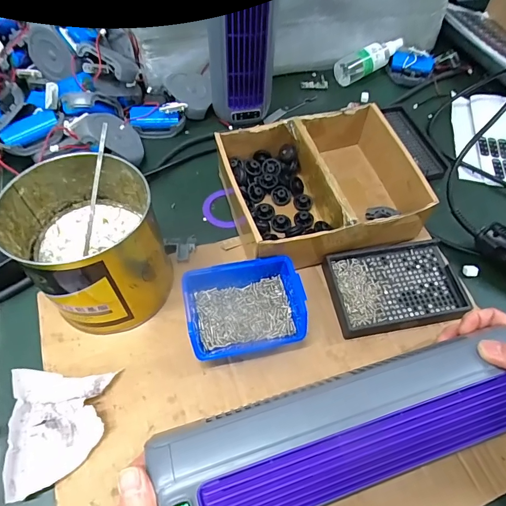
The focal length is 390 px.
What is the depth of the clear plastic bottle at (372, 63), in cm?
64.1
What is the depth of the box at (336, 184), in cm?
45.4
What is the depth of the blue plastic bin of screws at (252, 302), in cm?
38.4
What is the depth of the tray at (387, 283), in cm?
42.5
